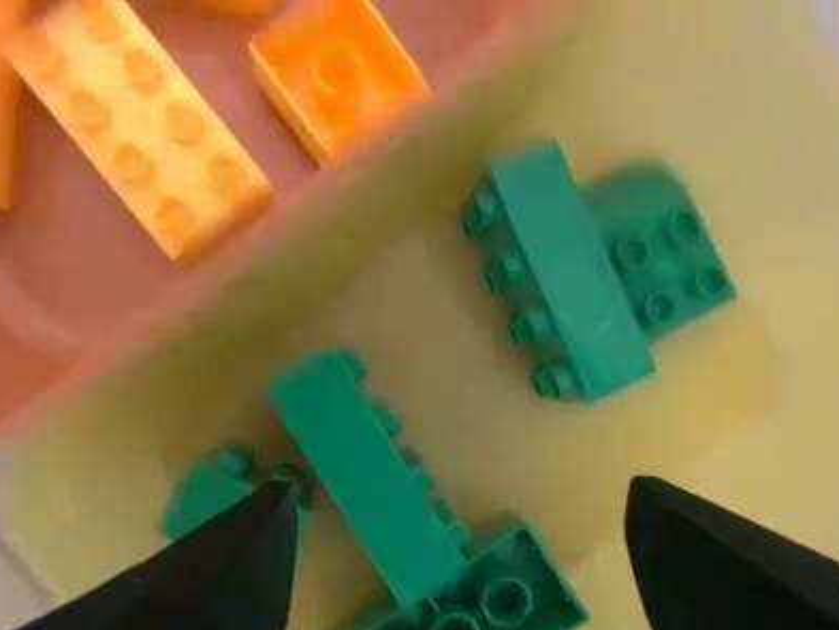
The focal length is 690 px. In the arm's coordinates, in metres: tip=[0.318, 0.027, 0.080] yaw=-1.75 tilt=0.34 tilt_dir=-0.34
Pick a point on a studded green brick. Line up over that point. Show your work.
Studded green brick: at (220, 481)
Where the gripper would land: (416, 452)
Offset right in the image ~ -0.049 m
Offset up in the image ~ -0.005 m
Image right, in the arm's axes = (cos(yaw), sin(yaw)) = (cos(-1.75), sin(-1.75)) = (-0.178, -0.984)
Image up, in the arm's axes = (-sin(yaw), cos(yaw)) = (0.984, -0.178)
Move = offset right * image right + offset up * image up = -0.049 * (-0.178, -0.984) + (-0.005) * (0.984, -0.178) = (0.004, 0.049) m
Target = tip + move = (0.318, 0.027) + (0.004, 0.049) = (0.322, 0.076) m
Length of the move = sqrt(0.004**2 + 0.049**2) = 0.049 m
Lined up already (within 0.02 m)? 0.049 >= 0.02, so no
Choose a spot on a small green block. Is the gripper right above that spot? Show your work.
Small green block: at (660, 248)
Where the gripper would land: (416, 452)
Offset right in the image ~ 0.066 m
Offset up in the image ~ 0.055 m
Image right, in the arm's axes = (cos(yaw), sin(yaw)) = (cos(-1.75), sin(-1.75)) = (-0.178, -0.984)
Image up, in the arm's axes = (-sin(yaw), cos(yaw)) = (0.984, -0.178)
Move = offset right * image right + offset up * image up = 0.066 * (-0.178, -0.984) + 0.055 * (0.984, -0.178) = (0.042, -0.075) m
Target = tip + move = (0.318, 0.027) + (0.042, -0.075) = (0.360, -0.048) m
Length of the move = sqrt(0.042**2 + (-0.075)**2) = 0.086 m
Lined up (within 0.02 m)? 0.086 >= 0.02, so no
